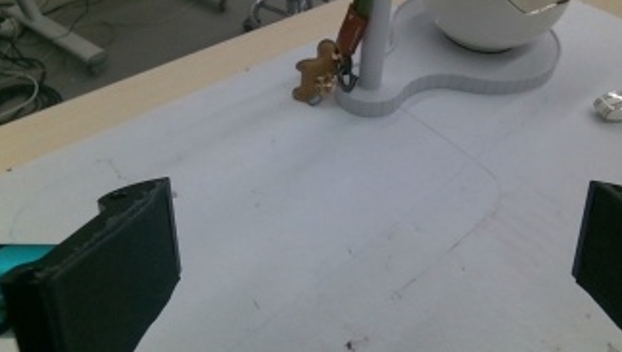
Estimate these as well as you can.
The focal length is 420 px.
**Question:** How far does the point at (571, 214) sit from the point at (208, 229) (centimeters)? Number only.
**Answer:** 24.6

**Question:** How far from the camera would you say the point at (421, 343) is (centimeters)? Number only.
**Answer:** 22.3

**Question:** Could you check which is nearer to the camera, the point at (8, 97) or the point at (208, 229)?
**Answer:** point at (208, 229)

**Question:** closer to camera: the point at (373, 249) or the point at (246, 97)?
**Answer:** point at (373, 249)

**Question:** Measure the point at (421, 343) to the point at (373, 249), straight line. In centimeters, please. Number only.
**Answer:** 6.2

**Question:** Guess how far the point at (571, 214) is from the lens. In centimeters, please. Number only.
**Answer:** 27.8

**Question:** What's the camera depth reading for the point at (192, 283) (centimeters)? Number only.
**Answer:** 24.7

